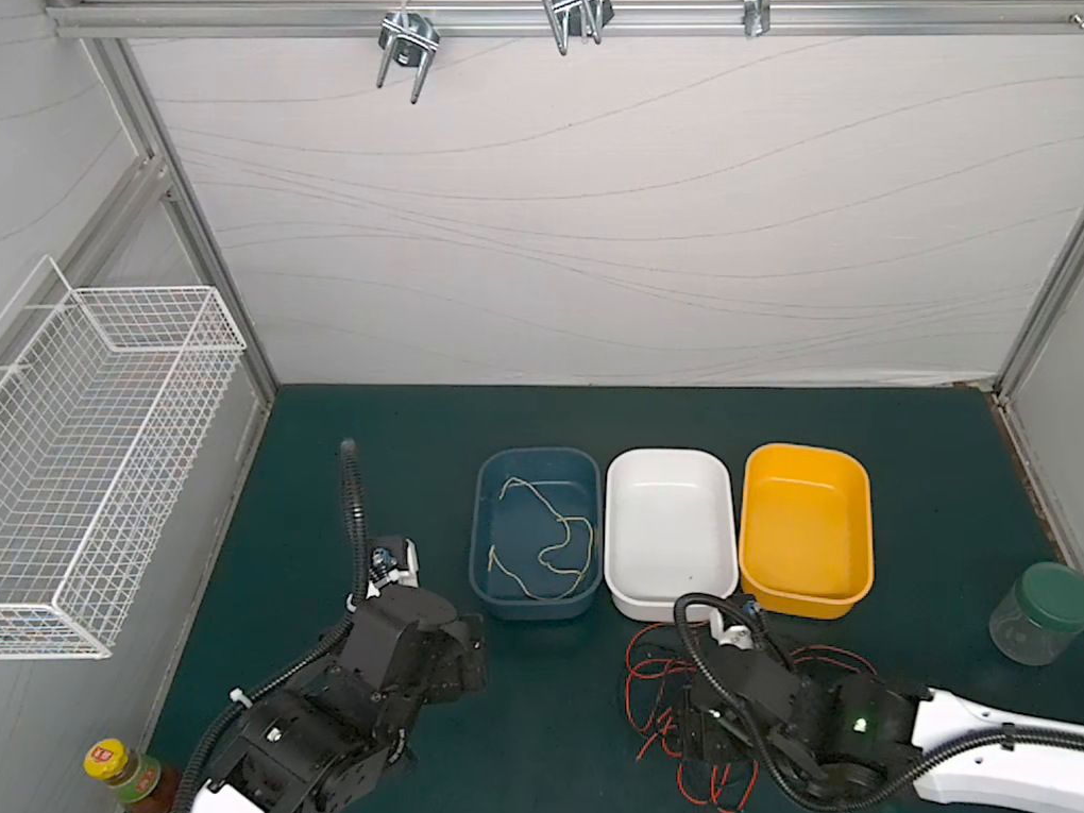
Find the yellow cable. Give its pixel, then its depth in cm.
(564, 520), 106.6 cm
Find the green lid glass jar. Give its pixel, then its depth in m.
(1029, 625), 0.882 m
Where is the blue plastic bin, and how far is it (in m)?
(535, 526), 1.066 m
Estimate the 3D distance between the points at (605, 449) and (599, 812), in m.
0.458
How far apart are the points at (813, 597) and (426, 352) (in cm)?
68.7
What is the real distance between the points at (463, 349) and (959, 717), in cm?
87.9
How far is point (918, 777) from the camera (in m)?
0.515
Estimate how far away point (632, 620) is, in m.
0.975
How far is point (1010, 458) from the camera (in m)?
1.166
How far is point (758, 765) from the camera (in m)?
0.593
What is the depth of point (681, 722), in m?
0.608
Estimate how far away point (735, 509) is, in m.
1.009
